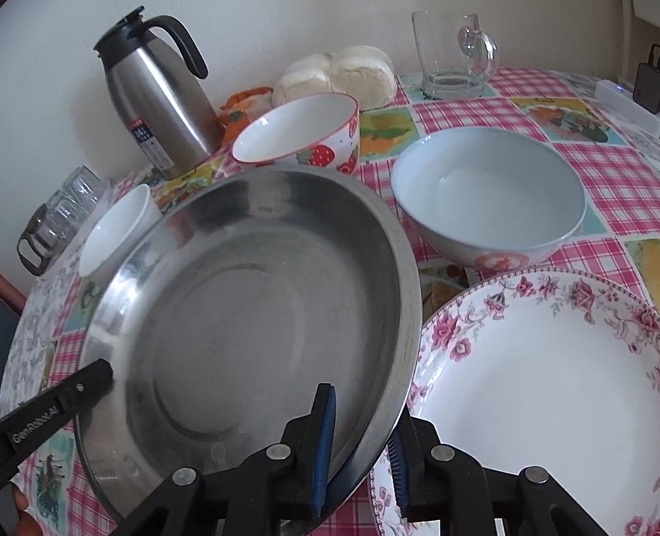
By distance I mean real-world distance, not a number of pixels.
The estimated distance from the spot at x=595, y=223 to the spot at x=146, y=313 is 13.6 inches.
Out of the spot at x=375, y=513 and the spot at x=157, y=174, closest to the camera is the spot at x=375, y=513.
The spot at x=310, y=480 lies at roughly 2.6 inches from the camera.
Looking through the camera, the spot at x=595, y=223 is about 6.6 inches away.
